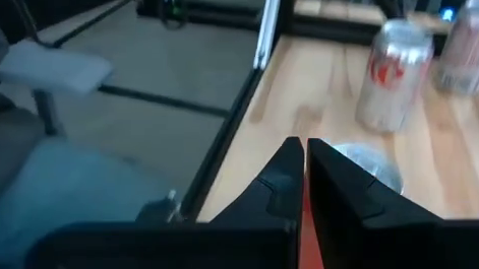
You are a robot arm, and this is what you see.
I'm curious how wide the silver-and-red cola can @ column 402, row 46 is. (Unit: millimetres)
~61 mm
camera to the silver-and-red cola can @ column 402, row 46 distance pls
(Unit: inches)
~13.3 in
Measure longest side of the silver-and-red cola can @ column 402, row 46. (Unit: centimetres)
~13.1 cm
